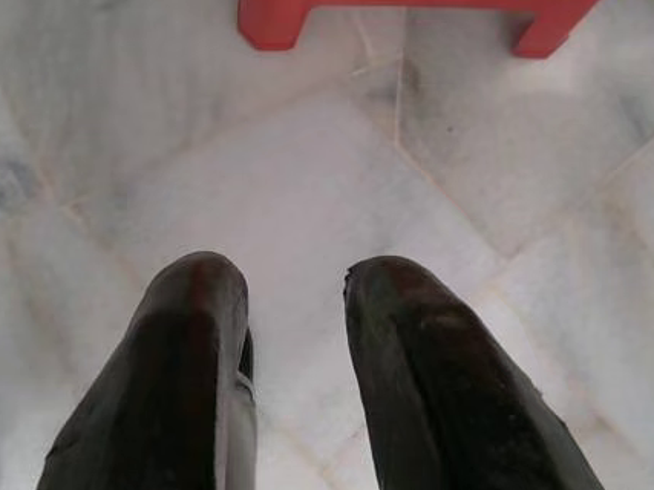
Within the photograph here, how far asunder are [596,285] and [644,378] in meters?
0.116

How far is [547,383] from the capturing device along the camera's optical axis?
696mm

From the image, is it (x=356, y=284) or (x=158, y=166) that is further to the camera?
(x=158, y=166)

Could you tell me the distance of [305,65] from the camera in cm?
64.7

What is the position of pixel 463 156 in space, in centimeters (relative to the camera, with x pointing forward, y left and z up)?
(67.2, -14.4, 9.4)

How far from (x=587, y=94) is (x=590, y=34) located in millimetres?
64

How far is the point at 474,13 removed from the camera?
26.35 inches

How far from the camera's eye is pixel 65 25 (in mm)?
621

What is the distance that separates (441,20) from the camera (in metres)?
0.664

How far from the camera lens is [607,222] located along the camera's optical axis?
0.697 metres

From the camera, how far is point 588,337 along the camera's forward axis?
698 mm

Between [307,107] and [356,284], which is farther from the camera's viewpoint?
[307,107]

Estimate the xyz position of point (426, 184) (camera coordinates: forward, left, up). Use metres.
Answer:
(0.668, -0.104, 0.064)

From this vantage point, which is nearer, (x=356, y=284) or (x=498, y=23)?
(x=356, y=284)

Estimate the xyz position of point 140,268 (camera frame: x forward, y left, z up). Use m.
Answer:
(0.636, 0.196, -0.025)

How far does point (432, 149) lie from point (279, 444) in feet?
1.158

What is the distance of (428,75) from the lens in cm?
66.3

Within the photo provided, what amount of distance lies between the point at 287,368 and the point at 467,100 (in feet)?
1.125

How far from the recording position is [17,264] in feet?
2.043

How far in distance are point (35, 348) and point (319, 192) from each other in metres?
0.340
